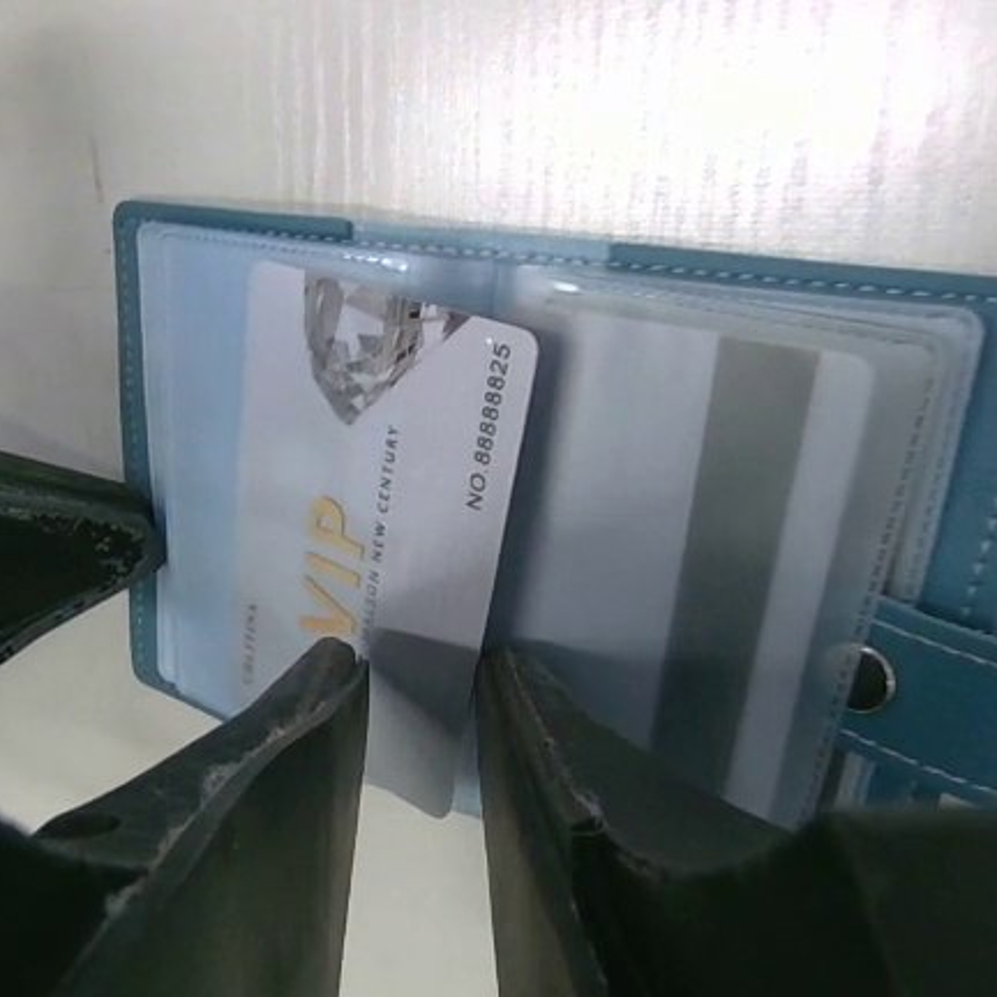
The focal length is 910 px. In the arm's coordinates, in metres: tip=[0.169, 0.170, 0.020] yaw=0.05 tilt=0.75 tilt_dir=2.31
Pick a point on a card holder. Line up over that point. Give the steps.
Card holder: at (979, 748)
Spot straight below the gripper: (422, 660)
Offset right in the image ≈ 0.078 m
Offset up in the image ≈ 0.006 m (measured in the arm's xy plane; from this camera angle, the point appears below the landing spot)
Image right, in the arm's axes = (cos(yaw), sin(yaw)) = (cos(0.05), sin(0.05)) = (0.999, 0.050)
Image up, in the arm's axes = (-sin(yaw), cos(yaw)) = (-0.050, 0.999)
Move = offset right · image right + offset up · image up = 0.078 · (0.999, 0.050) + 0.006 · (-0.050, 0.999) = (0.078, 0.010) m
New position = tip + move = (0.169, 0.170) + (0.078, 0.010) = (0.247, 0.180) m
Length of the move = √(0.078² + 0.010²) = 0.079 m
Lined up to begin with (within 0.02 m)? 0.079 ≥ 0.02, so no
